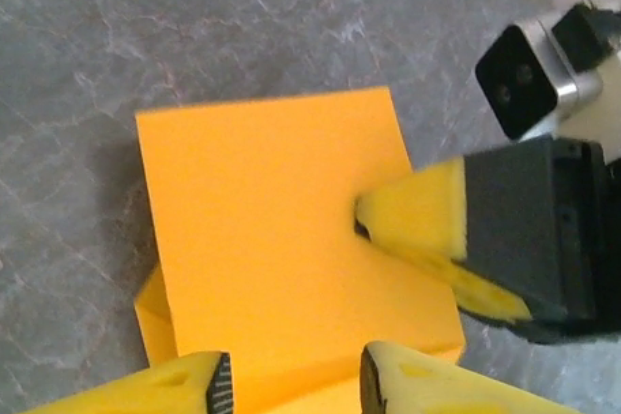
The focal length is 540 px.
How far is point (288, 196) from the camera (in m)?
0.179
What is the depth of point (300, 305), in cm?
16.9
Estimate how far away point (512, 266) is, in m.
0.163
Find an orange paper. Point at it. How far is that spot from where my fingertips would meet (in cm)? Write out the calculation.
Where the fingertips would meet: at (297, 372), depth ~ 9.4 cm
Orange paper: at (274, 281), depth ~ 16.9 cm
Ahead = object depth - fingertip depth = 16.9 - 9.4 = 7.5 cm
Right of the fingertips ~ -0.6 cm
Down from the fingertips ~ -0.1 cm
Total distance = sqrt(ahead**2 + right**2 + down**2) = sqrt(7.5**2 + (-0.6)**2 + (-0.1)**2) = 7.5 cm
